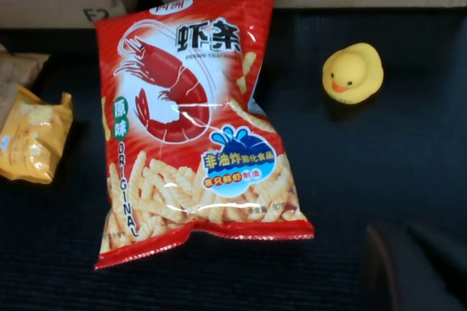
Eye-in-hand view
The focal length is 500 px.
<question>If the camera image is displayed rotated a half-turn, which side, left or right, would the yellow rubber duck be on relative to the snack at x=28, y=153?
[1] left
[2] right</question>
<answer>1</answer>
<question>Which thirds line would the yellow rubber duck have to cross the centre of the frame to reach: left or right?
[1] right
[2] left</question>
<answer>2</answer>
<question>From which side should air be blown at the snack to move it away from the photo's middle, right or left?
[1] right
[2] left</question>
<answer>1</answer>
